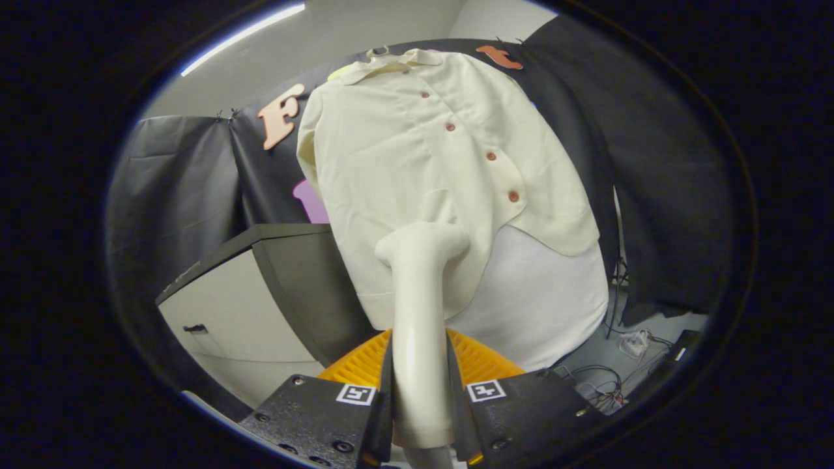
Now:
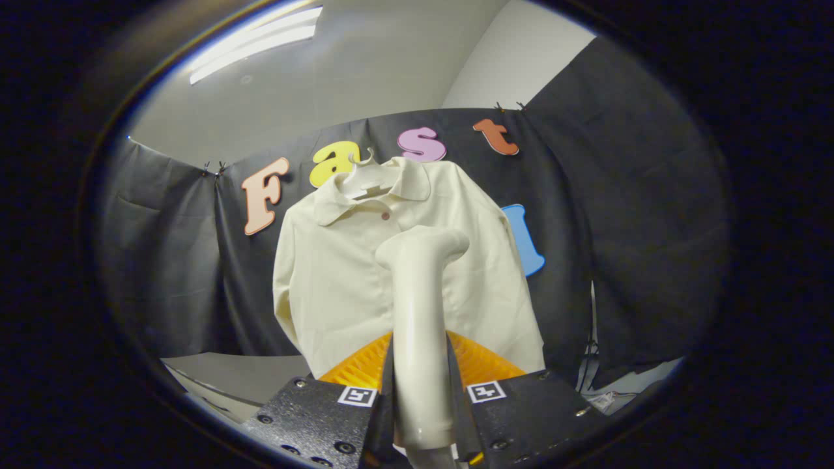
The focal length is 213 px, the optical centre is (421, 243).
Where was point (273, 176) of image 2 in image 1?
[290, 98]
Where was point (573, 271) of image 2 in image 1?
[592, 169]
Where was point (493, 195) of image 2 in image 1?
hidden
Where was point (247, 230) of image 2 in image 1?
[266, 145]
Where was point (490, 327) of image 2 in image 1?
[518, 151]
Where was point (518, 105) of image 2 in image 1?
[518, 41]
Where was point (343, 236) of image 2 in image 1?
[369, 89]
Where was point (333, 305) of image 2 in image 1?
[360, 134]
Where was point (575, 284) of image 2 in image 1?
[595, 183]
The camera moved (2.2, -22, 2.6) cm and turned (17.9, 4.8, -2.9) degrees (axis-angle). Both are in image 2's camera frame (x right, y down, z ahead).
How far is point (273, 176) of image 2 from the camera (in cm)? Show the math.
Same point in image 1: (290, 98)
Lens distortion: too large to triangulate
Depth ≈ 69.4 cm
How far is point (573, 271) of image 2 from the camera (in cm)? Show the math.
Same point in image 1: (592, 169)
Lens distortion: too large to triangulate
Depth ≈ 68.9 cm
